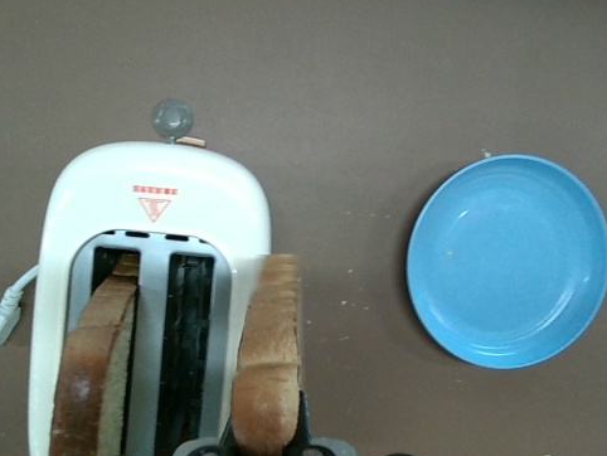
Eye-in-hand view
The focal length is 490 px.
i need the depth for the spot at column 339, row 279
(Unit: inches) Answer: about 17.7 inches
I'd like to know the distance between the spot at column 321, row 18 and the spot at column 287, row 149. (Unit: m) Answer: about 0.119 meters
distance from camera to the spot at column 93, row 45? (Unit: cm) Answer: about 40.8 centimeters
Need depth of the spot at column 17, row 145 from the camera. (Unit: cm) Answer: about 40.5 centimeters
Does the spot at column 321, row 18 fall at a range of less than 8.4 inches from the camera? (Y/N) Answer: N
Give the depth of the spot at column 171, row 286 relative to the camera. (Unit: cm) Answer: about 28.0 centimeters
